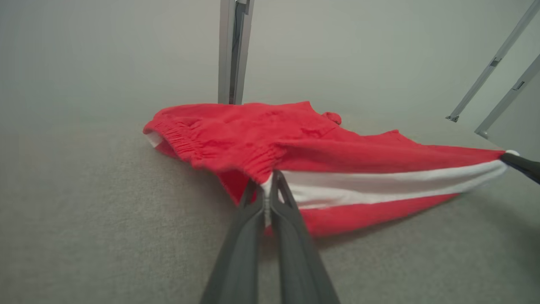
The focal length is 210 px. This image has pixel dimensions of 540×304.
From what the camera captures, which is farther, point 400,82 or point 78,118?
point 400,82

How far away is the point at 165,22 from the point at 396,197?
1.704ft

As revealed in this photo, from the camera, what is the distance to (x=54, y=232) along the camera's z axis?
0.443 feet

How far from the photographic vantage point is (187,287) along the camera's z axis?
125mm

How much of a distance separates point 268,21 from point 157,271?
0.548 m

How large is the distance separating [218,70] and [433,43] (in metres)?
0.701

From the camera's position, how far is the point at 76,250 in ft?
0.423

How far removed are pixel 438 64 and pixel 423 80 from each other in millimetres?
68

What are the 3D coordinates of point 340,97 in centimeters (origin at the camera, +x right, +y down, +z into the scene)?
(24.0, -18.5, 71.4)

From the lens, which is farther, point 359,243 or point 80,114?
point 80,114

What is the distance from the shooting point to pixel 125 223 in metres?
0.151

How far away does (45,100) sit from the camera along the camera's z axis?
44.3cm

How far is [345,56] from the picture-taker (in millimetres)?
624

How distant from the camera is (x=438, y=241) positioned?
0.195 metres

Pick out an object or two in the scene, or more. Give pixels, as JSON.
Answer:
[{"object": "elastic waistband", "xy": [202, 143]}]

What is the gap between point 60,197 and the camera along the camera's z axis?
0.519ft

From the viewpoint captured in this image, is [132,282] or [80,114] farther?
[80,114]

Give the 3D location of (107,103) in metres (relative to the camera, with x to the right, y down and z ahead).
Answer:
(-0.384, -0.114, 0.492)
